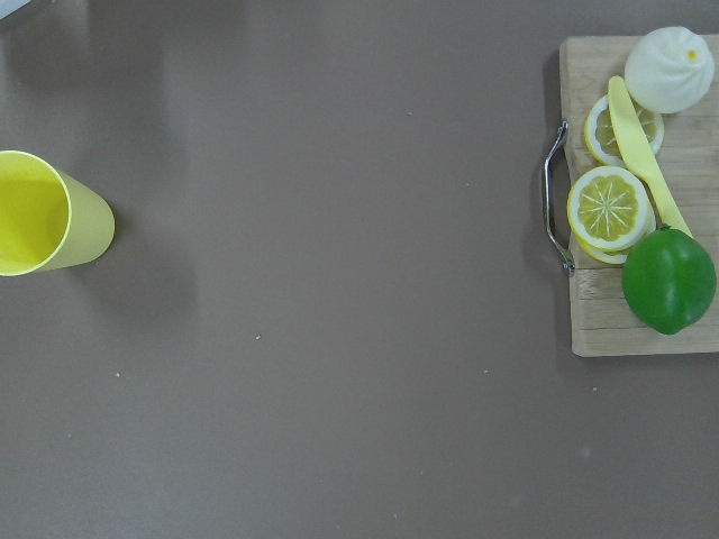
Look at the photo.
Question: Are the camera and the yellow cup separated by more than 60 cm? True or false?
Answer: False.

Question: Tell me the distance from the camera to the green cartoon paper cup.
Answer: Not in this picture.

